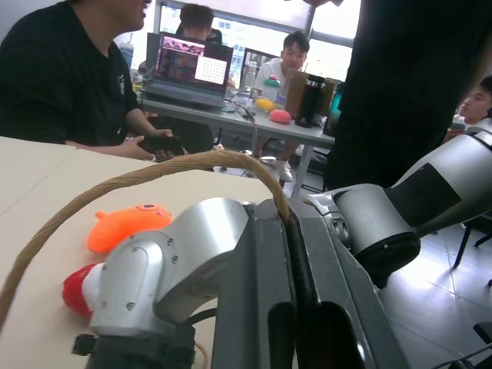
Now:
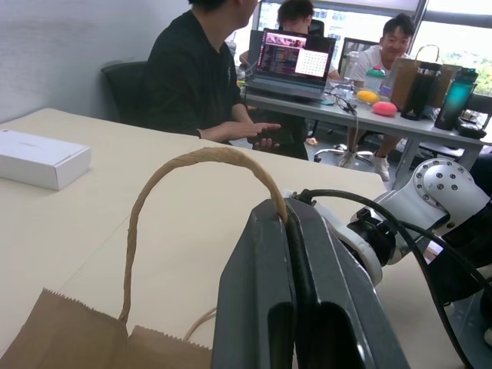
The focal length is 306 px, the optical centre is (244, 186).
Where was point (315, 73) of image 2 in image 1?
[215, 80]
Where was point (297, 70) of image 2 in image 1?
[196, 76]
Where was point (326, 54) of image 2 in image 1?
[224, 63]
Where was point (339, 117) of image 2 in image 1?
[239, 124]
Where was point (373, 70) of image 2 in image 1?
[269, 80]
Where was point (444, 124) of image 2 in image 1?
[330, 131]
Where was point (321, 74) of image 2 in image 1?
[221, 82]
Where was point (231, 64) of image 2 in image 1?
[124, 67]
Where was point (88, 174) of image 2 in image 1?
out of view
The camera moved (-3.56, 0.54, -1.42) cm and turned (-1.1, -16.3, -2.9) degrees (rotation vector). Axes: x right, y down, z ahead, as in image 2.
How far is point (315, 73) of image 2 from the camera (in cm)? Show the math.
In image 1: (215, 80)
Lens distortion: small
Corrected for the turn = (215, 80) rotated by (1.1, 16.3, 2.9) degrees = (309, 72)
Shift in x = 309 − 315 = -6 px, too small to triangulate
Estimated depth ≈ 132.1 cm
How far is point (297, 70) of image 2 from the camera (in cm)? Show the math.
In image 1: (196, 76)
Lens distortion: small
Corrected for the turn = (196, 76) rotated by (1.1, 16.3, 2.9) degrees = (289, 69)
Shift in x = 289 − 297 = -8 px, too small to triangulate
Estimated depth ≈ 134.1 cm
